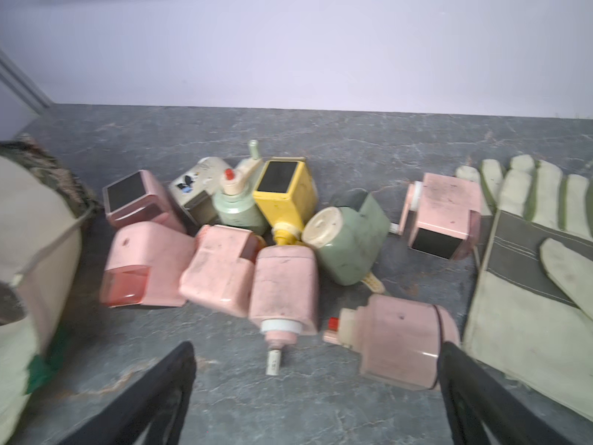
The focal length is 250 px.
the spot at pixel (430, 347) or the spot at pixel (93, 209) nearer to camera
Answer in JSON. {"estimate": "spot at pixel (430, 347)"}
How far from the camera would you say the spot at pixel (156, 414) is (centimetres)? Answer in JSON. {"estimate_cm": 8.1}
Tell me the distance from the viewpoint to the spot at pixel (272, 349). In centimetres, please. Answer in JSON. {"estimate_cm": 24.5}
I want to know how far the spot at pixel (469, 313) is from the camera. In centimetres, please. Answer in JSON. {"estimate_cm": 24.3}
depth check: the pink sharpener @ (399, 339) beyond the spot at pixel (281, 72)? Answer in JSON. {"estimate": false}
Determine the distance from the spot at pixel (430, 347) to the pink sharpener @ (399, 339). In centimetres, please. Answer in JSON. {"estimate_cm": 2.0}
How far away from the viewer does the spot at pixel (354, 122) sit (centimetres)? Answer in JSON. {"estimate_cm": 43.0}
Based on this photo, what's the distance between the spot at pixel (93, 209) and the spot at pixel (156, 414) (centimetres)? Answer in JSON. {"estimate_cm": 40.7}
